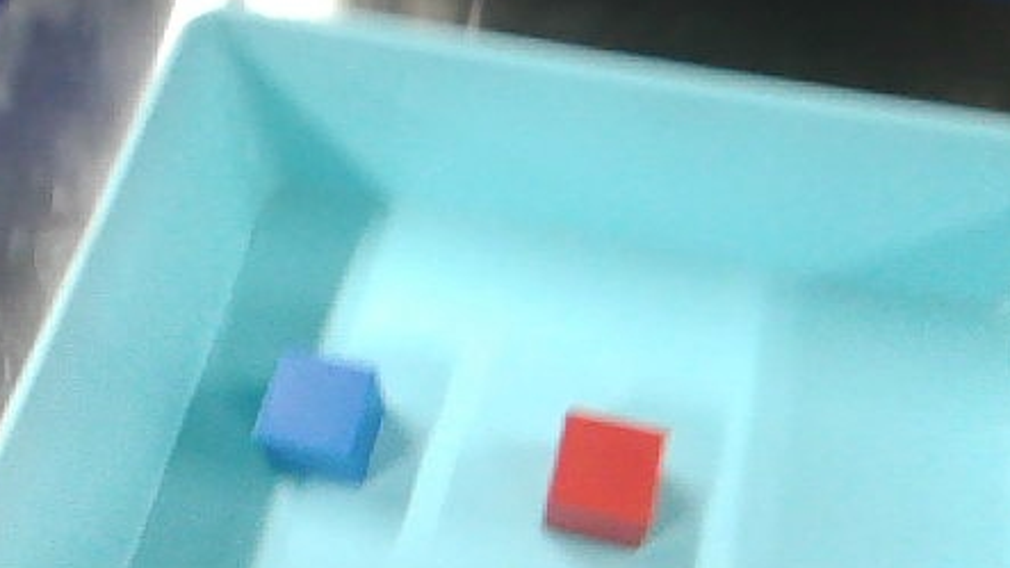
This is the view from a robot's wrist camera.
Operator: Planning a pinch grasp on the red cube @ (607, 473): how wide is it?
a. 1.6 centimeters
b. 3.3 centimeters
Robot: b. 3.3 centimeters
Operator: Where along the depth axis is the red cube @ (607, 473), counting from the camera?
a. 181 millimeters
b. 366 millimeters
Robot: b. 366 millimeters
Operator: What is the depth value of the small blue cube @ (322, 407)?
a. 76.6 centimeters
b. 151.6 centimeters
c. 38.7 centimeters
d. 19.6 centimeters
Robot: c. 38.7 centimeters
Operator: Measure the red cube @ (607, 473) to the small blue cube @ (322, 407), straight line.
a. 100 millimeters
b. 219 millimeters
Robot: a. 100 millimeters
